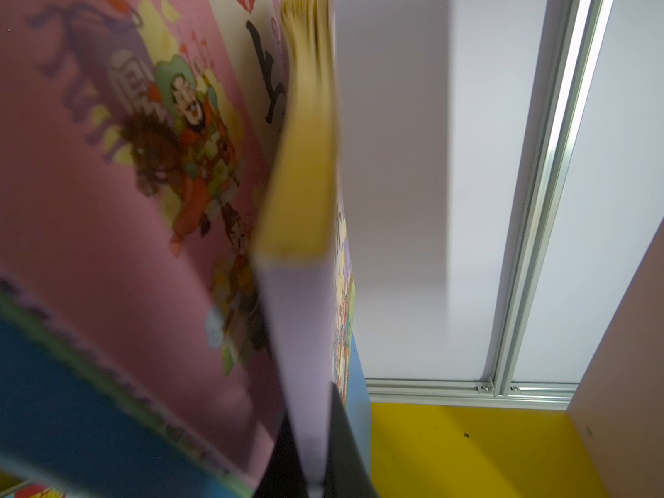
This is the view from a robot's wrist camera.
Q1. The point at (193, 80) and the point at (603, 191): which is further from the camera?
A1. The point at (603, 191)

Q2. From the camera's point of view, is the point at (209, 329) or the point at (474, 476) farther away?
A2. The point at (474, 476)

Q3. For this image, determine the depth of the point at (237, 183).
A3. 89 mm

